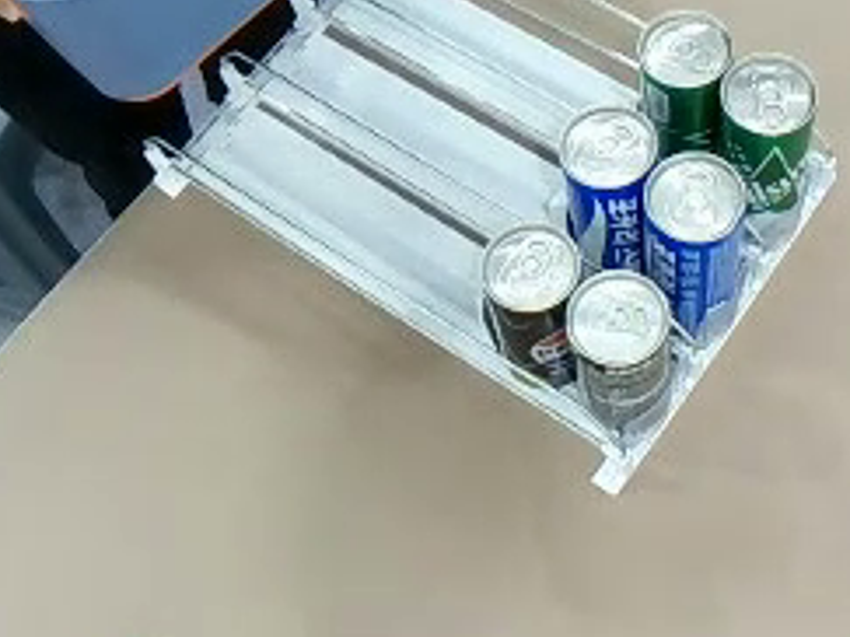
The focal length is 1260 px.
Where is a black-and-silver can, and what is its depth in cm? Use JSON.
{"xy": [617, 320], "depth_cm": 62.3}
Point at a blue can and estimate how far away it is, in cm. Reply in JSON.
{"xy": [694, 197], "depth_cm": 62.6}
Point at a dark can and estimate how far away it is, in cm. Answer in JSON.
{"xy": [529, 271], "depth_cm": 64.1}
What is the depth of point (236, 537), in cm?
72.7
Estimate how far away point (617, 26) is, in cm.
84.5
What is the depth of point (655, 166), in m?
0.653
